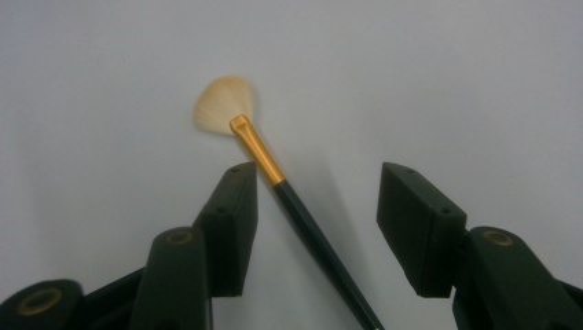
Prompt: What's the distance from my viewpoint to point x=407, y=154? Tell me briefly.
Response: I'd estimate 142 mm.

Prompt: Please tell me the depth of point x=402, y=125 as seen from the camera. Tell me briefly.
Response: It's about 144 mm away.

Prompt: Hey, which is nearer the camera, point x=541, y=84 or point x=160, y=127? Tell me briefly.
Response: Point x=160, y=127 is closest.

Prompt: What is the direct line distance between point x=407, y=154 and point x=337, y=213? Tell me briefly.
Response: About 44 mm.

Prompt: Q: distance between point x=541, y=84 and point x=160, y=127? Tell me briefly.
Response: The distance is about 193 mm.

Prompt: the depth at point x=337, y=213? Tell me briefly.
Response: Close to 133 mm.

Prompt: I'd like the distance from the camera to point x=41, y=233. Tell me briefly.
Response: 121 mm or so.

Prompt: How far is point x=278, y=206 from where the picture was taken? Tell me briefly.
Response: Looks like 132 mm.

